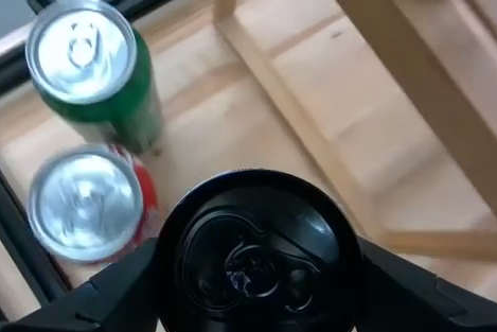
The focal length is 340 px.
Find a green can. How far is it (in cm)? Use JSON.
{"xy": [88, 56], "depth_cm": 16.8}
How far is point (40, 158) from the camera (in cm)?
27.8
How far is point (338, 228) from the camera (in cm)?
8.8
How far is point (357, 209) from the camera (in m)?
0.286
